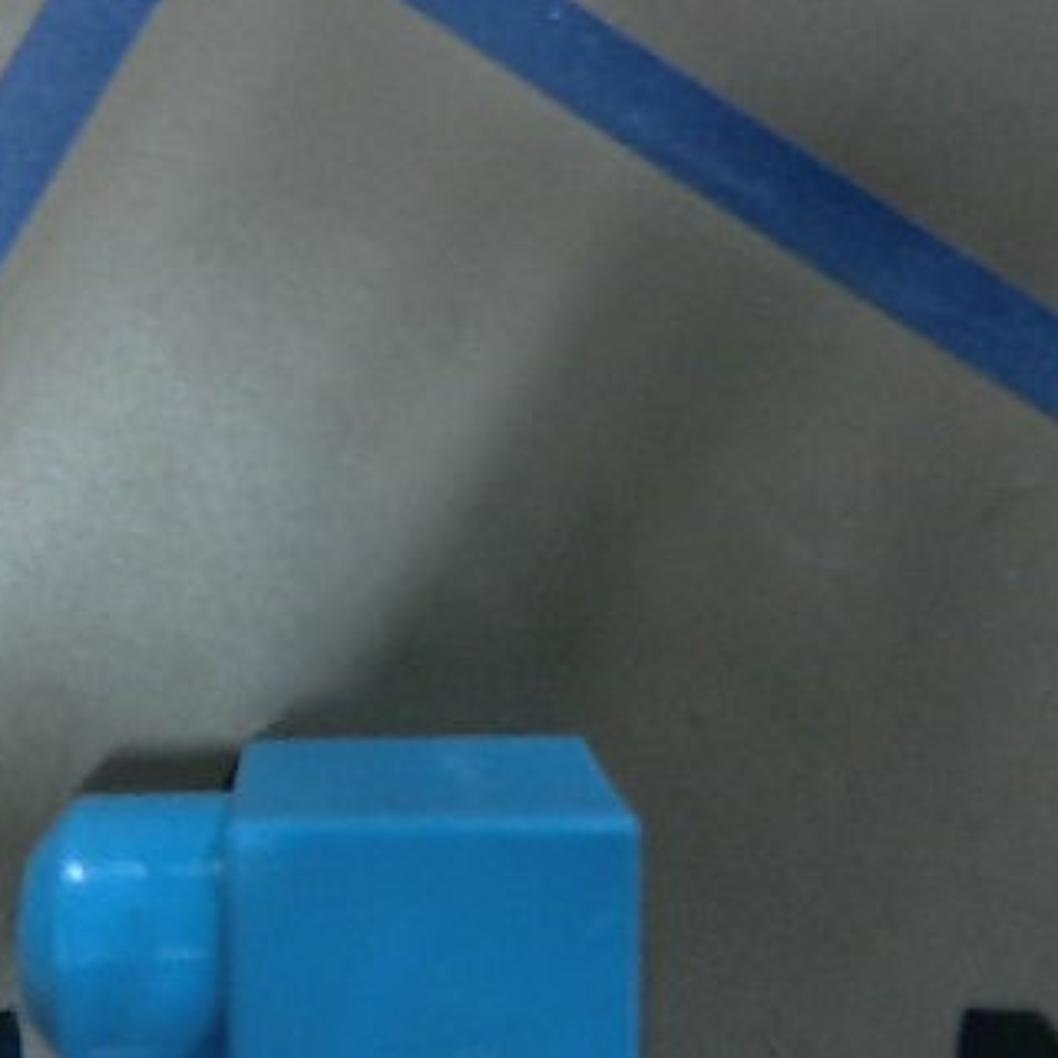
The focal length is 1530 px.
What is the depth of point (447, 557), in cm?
16.7
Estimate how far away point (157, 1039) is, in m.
0.145
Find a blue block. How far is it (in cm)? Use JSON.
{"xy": [391, 924], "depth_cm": 13.8}
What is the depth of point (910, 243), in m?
0.166
